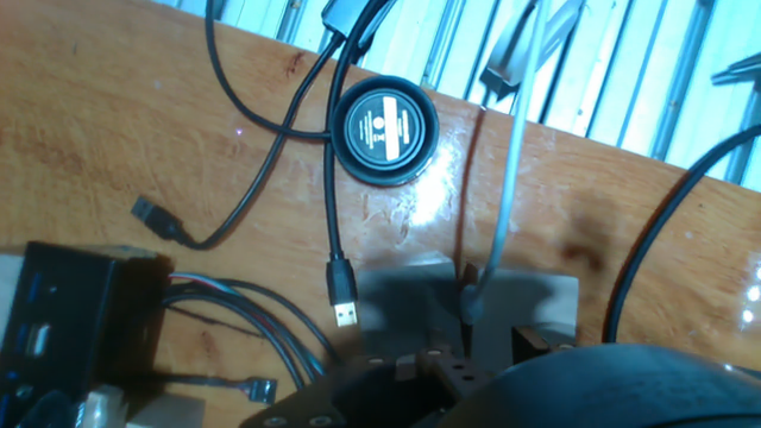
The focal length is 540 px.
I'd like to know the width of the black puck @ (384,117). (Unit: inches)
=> 2.2 inches
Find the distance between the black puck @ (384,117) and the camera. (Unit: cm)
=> 29.3 centimetres
